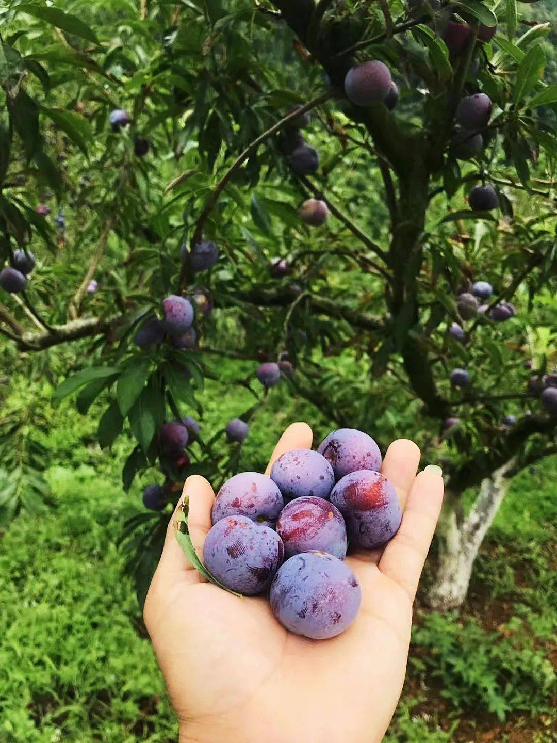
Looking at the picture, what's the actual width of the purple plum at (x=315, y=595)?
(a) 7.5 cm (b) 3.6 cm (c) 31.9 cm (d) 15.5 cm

b

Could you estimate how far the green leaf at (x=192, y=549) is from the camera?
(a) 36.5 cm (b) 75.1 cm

a

